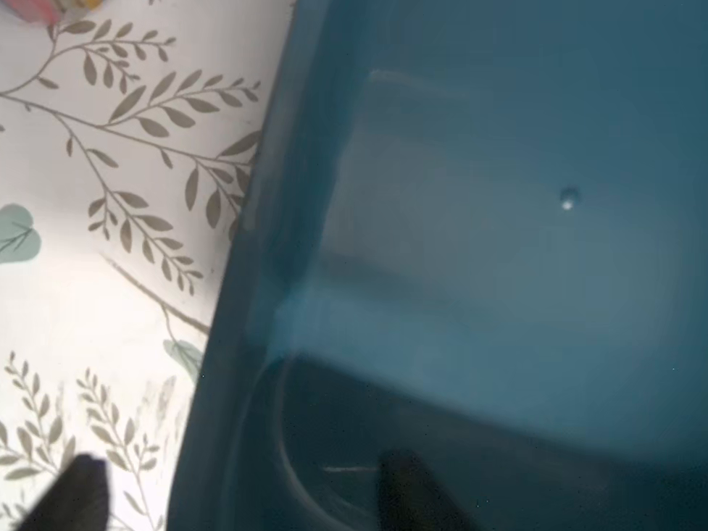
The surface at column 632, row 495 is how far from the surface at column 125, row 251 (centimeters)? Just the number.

16

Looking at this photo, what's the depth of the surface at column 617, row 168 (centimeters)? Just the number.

16

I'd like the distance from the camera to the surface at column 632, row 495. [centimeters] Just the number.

17

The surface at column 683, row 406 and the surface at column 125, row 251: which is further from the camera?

surface at column 683, row 406

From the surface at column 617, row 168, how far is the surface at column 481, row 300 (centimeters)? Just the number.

5

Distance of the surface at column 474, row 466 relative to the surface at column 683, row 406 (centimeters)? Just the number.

6

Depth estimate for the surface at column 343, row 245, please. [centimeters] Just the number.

15

